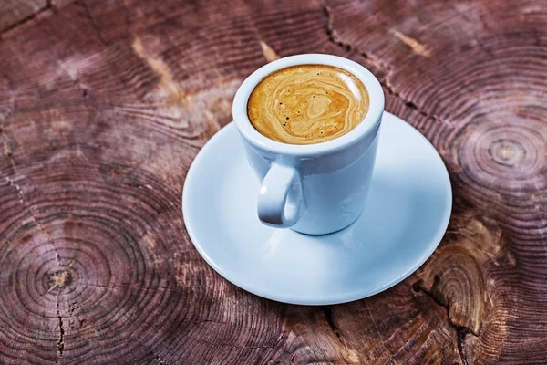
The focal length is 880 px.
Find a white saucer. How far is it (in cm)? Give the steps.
Location: (326, 256)
Opposite edges: (188, 231), (448, 216)
Size in pixels = √((448 - 188)² + (231 - 216)²) = 260 px
Actual size ≈ 11.8 cm
Depth = focal length · actual size / size in pixels = 880 · 11.8 / 260 = 39.9 cm
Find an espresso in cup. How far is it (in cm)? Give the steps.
Location: (307, 104)
Opposite edges: (247, 110), (368, 98)
Size in pixels = √((368 - 247)² + (110 - 98)²) = 122 px
Actual size ≈ 5.3 cm
Depth = focal length · actual size / size in pixels = 880 · 5.3 / 122 = 38.2 cm
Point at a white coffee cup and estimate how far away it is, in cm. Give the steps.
Location: (313, 167)
Opposite edges: (309, 233), (316, 54)
Size in pixels = √((316 - 309)² + (233 - 54)²) = 179 px
Actual size ≈ 7.5 cm
Depth = focal length · actual size / size in pixels = 880 · 7.5 / 179 = 36.9 cm
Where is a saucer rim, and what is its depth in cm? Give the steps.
Location: (314, 297)
Opposite edges: (189, 234), (440, 239)
Size in pixels = √((440 - 189)² + (239 - 234)²) = 251 px
Actual size ≈ 10.7 cm
Depth = focal length · actual size / size in pixels = 880 · 10.7 / 251 = 37.5 cm
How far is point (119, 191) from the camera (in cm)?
43.6
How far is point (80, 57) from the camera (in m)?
0.500
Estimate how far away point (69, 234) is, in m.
0.420
